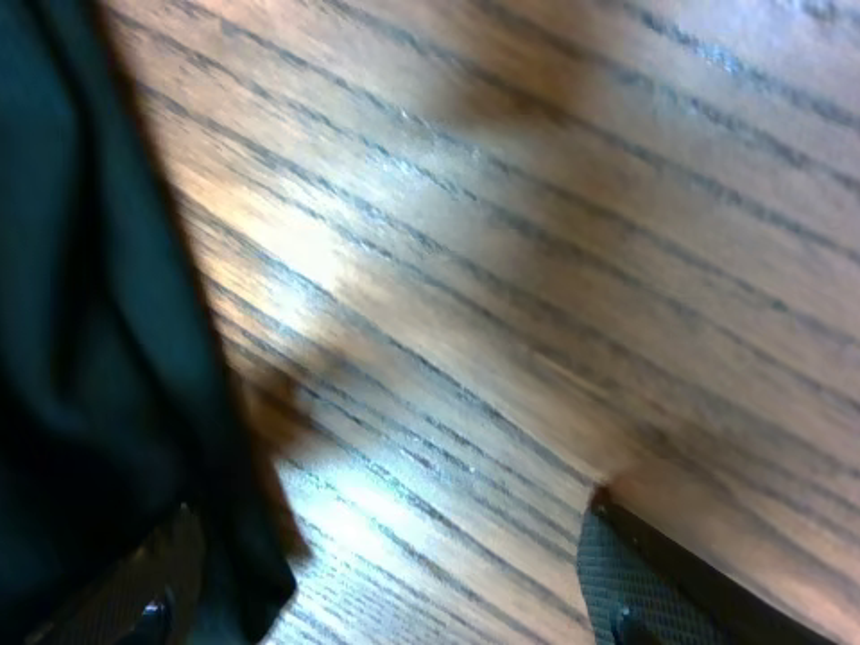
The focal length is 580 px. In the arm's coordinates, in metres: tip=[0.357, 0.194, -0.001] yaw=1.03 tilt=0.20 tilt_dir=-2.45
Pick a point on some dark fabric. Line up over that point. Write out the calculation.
Dark fabric: pixel (29, 421)
Where the gripper would land: (397, 499)
Offset right in the picture ≈ -0.063 m
Offset up in the picture ≈ 0.015 m
Picture right, in the arm's axes = (cos(yaw), sin(yaw)) = (cos(1.03), sin(1.03)) = (0.515, 0.857)
Picture up, in the arm's axes = (-sin(yaw), cos(yaw)) = (-0.857, 0.515)
Move = offset right × picture right + offset up × picture up = -0.063 × (0.515, 0.857) + 0.015 × (-0.857, 0.515) = (-0.045, -0.046) m
Goal = tip + move = (0.357, 0.194) + (-0.045, -0.046) = (0.312, 0.148) m
Length of the move = √((-0.045)² + (-0.046)²) = 0.064 m
Lined up before moving (within 0.02 m)? 0.064 ≥ 0.02, so no
